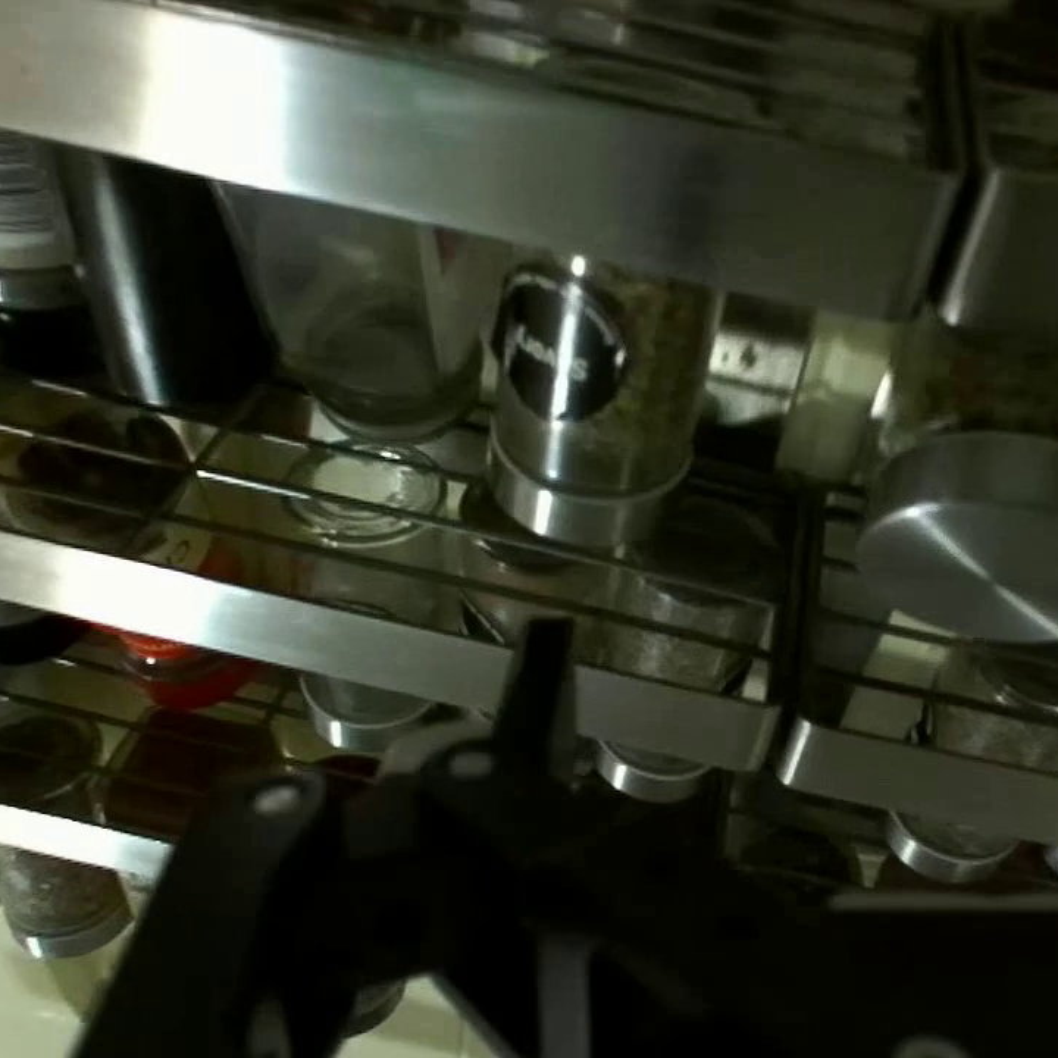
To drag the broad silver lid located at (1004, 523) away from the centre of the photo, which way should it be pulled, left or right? right
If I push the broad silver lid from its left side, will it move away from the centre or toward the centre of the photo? away from the centre
